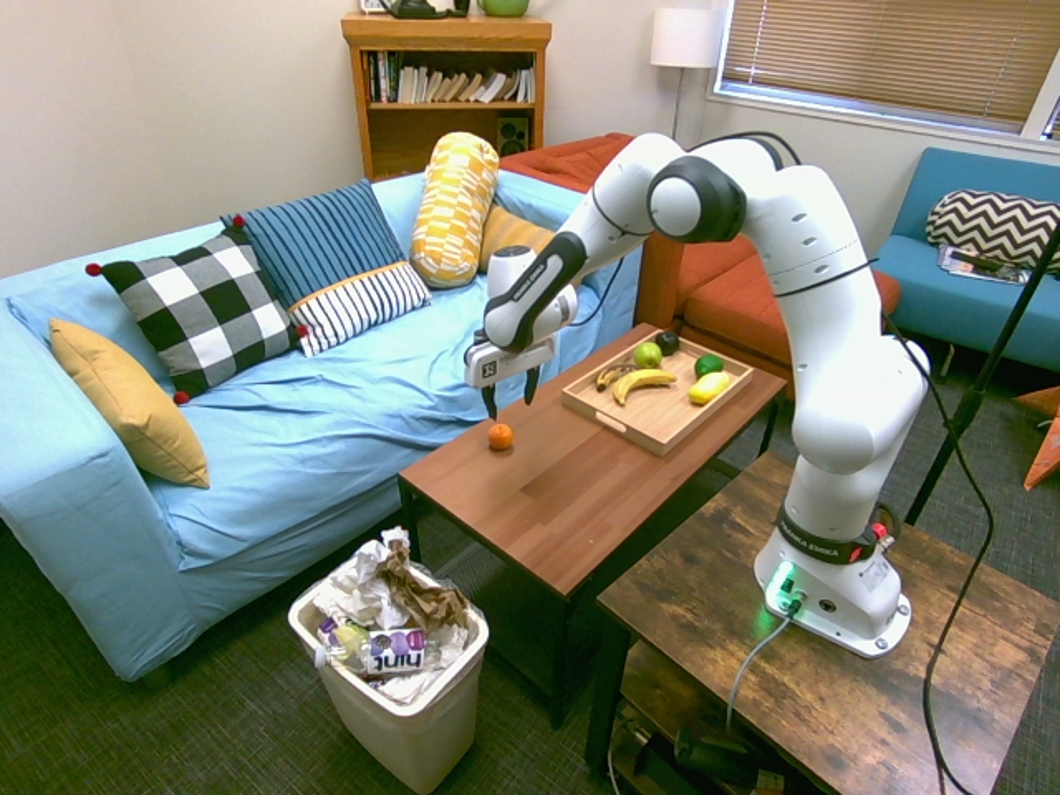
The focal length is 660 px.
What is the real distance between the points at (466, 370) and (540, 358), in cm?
16.2
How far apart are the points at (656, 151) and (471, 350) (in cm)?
50.5
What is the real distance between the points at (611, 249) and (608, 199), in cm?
7.4
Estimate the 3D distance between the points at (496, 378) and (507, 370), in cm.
2.9
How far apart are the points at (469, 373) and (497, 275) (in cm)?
19.5
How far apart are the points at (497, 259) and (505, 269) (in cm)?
2.3
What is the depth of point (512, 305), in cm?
104.3
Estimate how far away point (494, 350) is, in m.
1.227
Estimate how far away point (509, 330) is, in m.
1.061
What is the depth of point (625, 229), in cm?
92.1
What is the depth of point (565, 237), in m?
0.950
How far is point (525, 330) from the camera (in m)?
1.054
